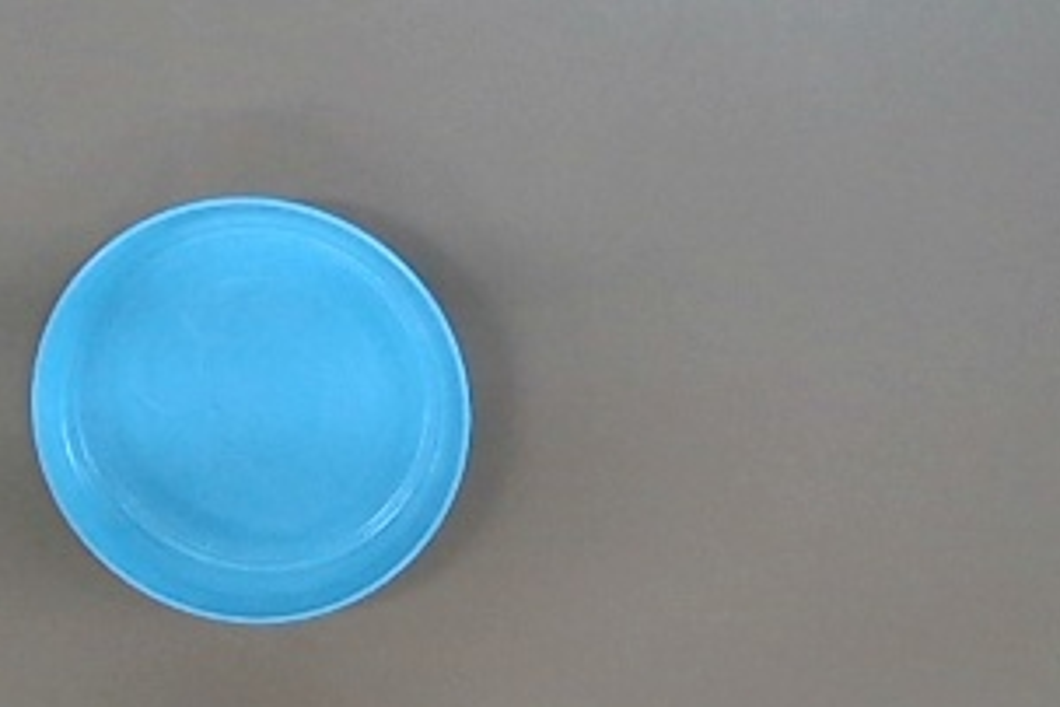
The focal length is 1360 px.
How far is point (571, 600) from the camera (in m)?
0.65
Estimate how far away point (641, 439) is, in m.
0.63
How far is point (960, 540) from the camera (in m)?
0.63
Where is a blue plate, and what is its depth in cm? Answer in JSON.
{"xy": [250, 400], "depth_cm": 63.1}
